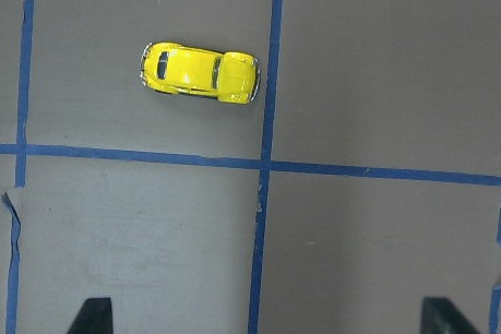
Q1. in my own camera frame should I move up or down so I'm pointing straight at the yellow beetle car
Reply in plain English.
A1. Up, in the camera frame.

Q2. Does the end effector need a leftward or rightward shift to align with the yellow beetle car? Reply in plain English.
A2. Easy: left.

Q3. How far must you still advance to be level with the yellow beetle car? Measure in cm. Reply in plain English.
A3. Around 32.4 centimeters to go.

